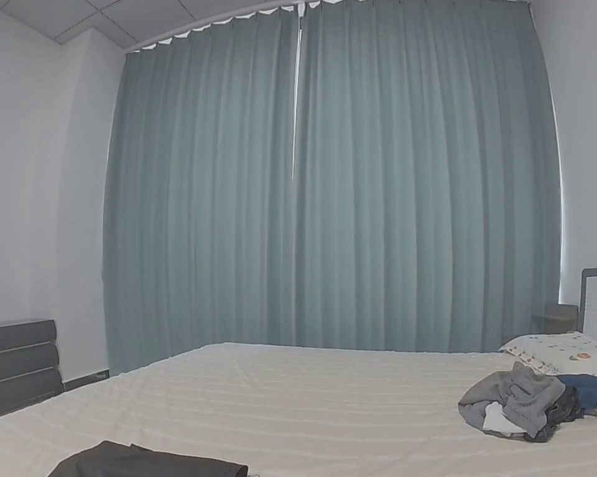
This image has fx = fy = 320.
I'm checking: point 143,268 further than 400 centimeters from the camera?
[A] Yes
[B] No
[B]
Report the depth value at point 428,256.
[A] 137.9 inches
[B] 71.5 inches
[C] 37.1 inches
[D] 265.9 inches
[B]
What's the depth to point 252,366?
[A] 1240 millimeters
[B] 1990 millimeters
[A]
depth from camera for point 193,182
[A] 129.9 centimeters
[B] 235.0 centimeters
[B]
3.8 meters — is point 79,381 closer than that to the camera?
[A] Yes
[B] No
[A]
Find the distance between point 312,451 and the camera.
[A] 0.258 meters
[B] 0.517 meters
[B]
